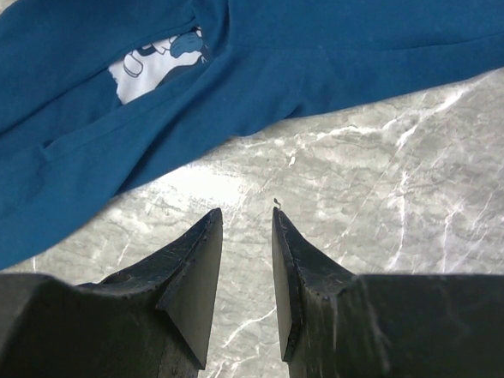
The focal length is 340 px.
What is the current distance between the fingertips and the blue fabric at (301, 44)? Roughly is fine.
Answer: The blue fabric at (301, 44) is 0.17 m away.
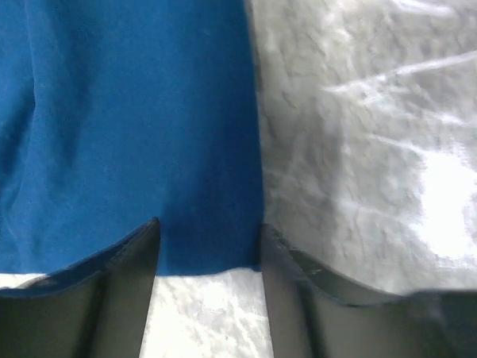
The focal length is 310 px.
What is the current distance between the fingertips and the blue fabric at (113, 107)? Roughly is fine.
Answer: The blue fabric at (113, 107) is 0.08 m away.
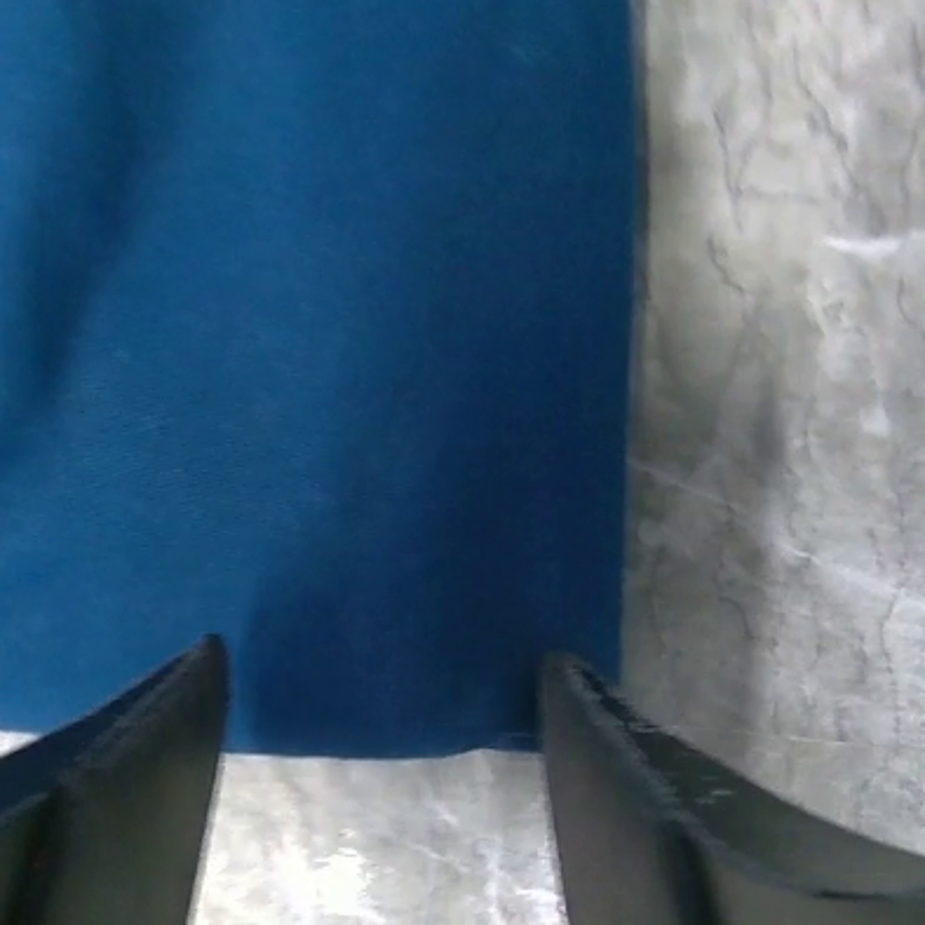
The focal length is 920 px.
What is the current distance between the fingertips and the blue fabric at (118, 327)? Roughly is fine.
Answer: The blue fabric at (118, 327) is 0.08 m away.
